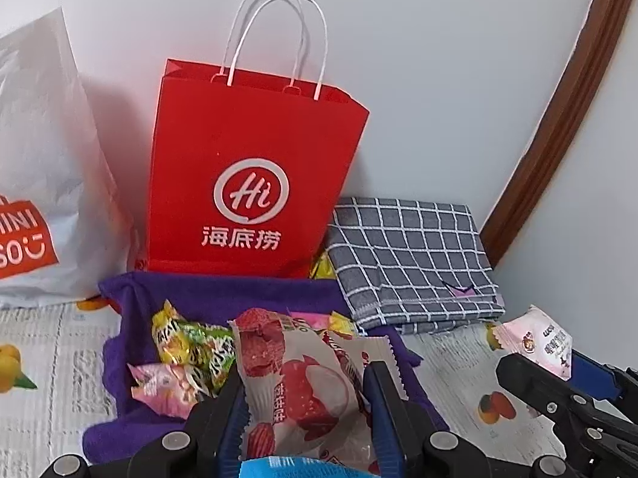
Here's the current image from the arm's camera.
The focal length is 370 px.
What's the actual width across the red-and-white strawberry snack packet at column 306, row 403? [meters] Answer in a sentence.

A gripper closing on the red-and-white strawberry snack packet at column 306, row 403 needs an opening of about 0.033m.

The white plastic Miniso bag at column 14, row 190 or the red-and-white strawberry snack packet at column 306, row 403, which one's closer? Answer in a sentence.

Comparing the red-and-white strawberry snack packet at column 306, row 403 with the white plastic Miniso bag at column 14, row 190, the nearer to the camera is the red-and-white strawberry snack packet.

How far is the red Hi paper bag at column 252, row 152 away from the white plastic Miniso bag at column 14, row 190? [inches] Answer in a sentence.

The distance of the red Hi paper bag at column 252, row 152 from the white plastic Miniso bag at column 14, row 190 is about 9.6in.

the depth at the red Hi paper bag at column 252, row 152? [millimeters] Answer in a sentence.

Looking through the camera, the red Hi paper bag at column 252, row 152 is about 367mm away.

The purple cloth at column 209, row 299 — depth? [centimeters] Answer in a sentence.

The purple cloth at column 209, row 299 sits 45.3cm from the camera.

